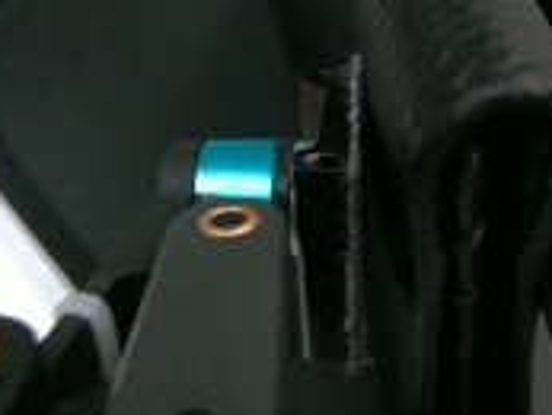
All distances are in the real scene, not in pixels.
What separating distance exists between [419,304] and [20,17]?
8.14 inches

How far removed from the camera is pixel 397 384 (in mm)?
95

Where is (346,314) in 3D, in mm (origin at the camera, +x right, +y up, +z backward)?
(9, -14, -92)

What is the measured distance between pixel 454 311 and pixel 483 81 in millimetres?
29

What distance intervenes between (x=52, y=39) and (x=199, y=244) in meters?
0.184

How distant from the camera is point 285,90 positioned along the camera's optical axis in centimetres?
20.9

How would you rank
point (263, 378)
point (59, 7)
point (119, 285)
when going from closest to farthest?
point (263, 378), point (119, 285), point (59, 7)

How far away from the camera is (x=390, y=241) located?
8.5cm

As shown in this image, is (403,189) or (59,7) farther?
(59,7)

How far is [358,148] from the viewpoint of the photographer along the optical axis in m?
0.086

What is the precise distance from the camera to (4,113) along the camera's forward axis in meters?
0.214

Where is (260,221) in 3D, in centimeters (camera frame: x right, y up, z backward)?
(-0.1, -0.1, -7.6)

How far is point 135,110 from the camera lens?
21.1cm

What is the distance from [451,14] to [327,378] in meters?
0.090

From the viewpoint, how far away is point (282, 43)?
223 mm

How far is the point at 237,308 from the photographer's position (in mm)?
64

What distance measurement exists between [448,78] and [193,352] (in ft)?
0.121

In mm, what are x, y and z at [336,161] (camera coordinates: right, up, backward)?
(8, 6, -85)

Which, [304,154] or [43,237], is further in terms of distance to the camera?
[43,237]

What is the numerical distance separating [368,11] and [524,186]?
0.112ft

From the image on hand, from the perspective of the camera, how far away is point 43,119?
21.1 cm

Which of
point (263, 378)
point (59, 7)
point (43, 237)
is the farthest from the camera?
point (59, 7)
